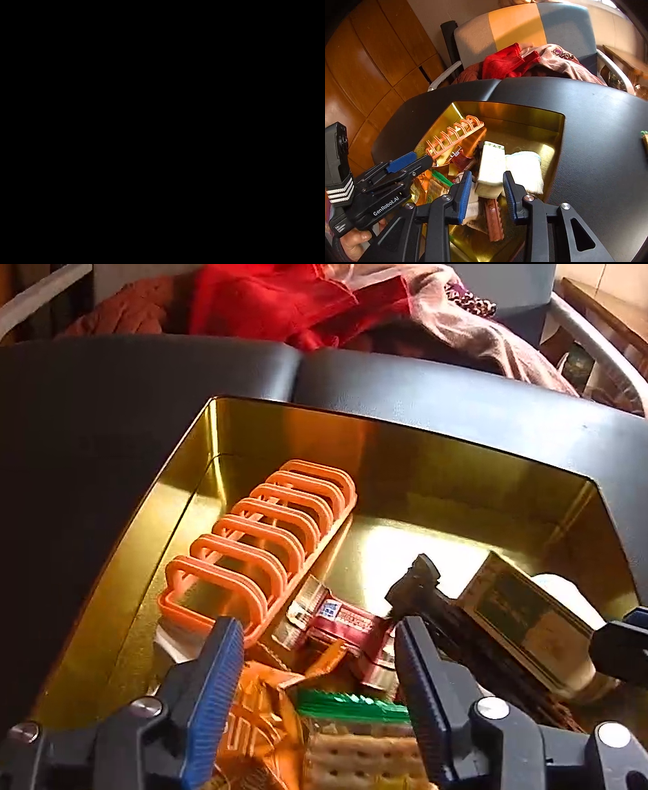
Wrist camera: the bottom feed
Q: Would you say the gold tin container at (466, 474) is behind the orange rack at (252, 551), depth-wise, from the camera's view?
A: Yes.
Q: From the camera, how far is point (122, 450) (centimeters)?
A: About 30.4 centimeters.
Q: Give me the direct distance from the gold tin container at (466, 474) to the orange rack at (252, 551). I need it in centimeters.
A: About 16.3 centimeters.
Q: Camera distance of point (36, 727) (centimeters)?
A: About 6.5 centimeters.
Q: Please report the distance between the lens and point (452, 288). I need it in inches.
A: About 24.4 inches.
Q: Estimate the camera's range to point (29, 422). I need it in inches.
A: About 12.6 inches.
